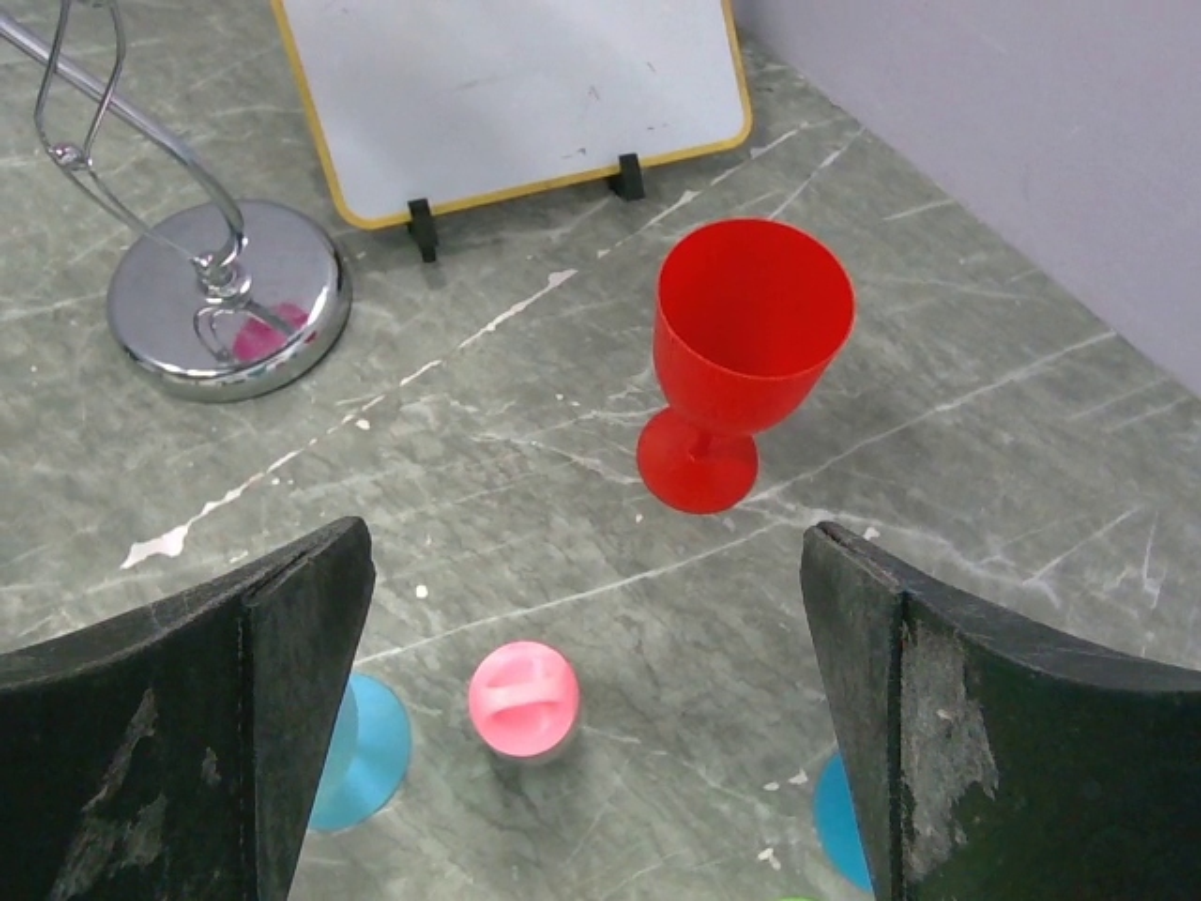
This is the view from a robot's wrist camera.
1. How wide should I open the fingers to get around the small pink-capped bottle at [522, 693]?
0.041 m
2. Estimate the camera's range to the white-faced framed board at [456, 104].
0.482 m
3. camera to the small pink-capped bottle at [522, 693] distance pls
0.268 m
